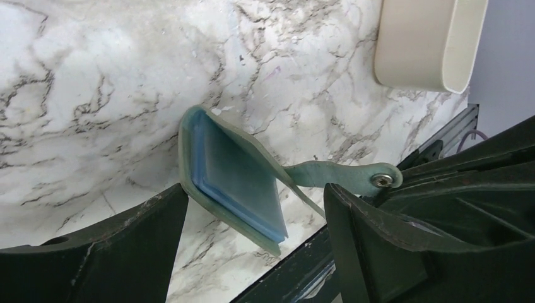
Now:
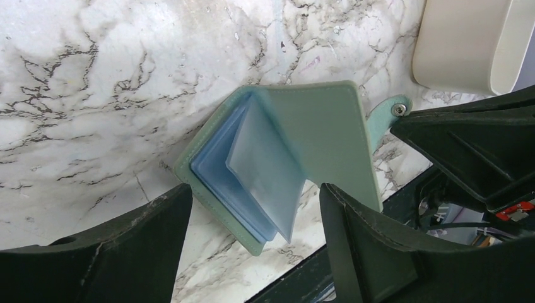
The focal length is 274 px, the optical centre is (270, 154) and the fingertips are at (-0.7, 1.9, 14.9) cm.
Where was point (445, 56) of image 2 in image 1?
[402, 58]
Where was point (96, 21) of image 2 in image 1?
[50, 50]
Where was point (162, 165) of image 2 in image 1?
[129, 182]
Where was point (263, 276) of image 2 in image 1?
[241, 279]
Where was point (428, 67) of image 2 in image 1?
[389, 69]
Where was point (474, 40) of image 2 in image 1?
[426, 43]
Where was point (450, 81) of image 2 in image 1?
[411, 81]
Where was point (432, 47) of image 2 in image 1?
[391, 50]
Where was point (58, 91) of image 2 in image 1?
[16, 119]
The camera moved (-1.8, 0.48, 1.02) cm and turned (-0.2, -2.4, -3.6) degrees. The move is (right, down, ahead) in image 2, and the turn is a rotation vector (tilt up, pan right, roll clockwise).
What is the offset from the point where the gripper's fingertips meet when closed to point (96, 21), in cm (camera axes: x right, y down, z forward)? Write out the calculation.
In image 1: (50, 50)
Lens distortion: small
Without the rotation = (50, 50) rotated by (0.2, 2.4, 3.6) degrees = (75, 39)
Shift in x = 75 − 96 = -21 px
Pixels from centre = 75 − 270 = -195 px
Depth = (focal length × move right − pixels from centre × move ahead) ÷ shift = (274 × (-1.8) − (-195) × 1.02) ÷ (-21) = (-493.2 − (-198.9)) ÷ (-21) = -294.3 ÷ (-21) = 14.0 cm
Right of the camera ≈ -9.0 cm
Down from the camera ≈ -6.9 cm
Offset = (right, down, depth) − fingertips = (-9.0, -6.9, 14.0) − (-0.7, 1.9, 14.9) = (-8.3, -8.8, -0.9) cm
Between the fingers? no
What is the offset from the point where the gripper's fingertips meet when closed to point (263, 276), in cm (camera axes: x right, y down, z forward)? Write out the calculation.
In image 1: (241, 279)
Lens distortion: small
Without the rotation = (241, 279) rotated by (0.2, 2.4, 3.6) degrees = (245, 276)
Shift in x = 245 − 263 = -18 px
Pixels from centre = 245 − 270 = -25 px
Depth = (focal length × move right − pixels from centre × move ahead) ÷ shift = (274 × (-1.8) − (-25) × 1.02) ÷ (-18) = (-493.2 − (-25.5)) ÷ (-18) = -467.7 ÷ (-18) = 26.0 cm
Right of the camera = (x − centre x) × depth ÷ focal length = (263 − 270) × 26.0 ÷ 274 = -0.7 cm
Down from the camera = (y − centre y) × depth ÷ focal length = (276 − 154) × 26.0 ÷ 274 = 11.6 cm
Offset = (right, down, depth) − fingertips = (-0.7, 11.6, 26.0) − (-0.7, 1.9, 14.9) = (0.0, 9.7, 11.1) cm
Between the fingers? no
